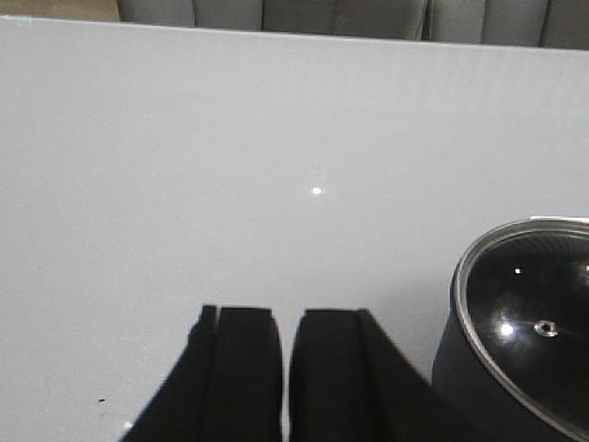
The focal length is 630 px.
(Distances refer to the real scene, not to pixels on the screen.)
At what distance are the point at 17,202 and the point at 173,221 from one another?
0.422 feet

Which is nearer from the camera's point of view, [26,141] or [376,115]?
[26,141]

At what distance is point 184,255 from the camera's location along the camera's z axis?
1.596 ft

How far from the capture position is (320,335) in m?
0.104

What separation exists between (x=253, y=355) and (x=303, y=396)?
1.1 centimetres

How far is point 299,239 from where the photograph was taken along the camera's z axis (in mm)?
512

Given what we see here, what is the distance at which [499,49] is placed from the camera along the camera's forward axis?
0.848 m

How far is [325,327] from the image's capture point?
10.6 cm

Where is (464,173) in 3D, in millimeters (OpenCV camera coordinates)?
(164, -46, 610)

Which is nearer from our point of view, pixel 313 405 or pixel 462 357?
pixel 313 405

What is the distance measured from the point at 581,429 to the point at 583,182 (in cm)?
38.4

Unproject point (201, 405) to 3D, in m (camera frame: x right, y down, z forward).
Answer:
(-0.012, 0.024, 0.084)

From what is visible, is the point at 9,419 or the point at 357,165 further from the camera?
the point at 357,165

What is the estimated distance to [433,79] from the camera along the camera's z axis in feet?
2.503

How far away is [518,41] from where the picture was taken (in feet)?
3.744

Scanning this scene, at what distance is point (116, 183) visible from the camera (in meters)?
0.550

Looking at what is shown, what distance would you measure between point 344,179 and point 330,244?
0.096 meters

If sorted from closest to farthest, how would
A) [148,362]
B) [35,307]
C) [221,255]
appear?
[148,362] < [35,307] < [221,255]

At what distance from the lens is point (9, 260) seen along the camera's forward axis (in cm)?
46.5

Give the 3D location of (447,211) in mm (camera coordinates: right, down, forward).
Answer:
(135, -8, 559)

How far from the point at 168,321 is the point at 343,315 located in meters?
0.340

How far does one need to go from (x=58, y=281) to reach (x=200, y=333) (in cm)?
38.3

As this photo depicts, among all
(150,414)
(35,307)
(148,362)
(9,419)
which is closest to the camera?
(150,414)
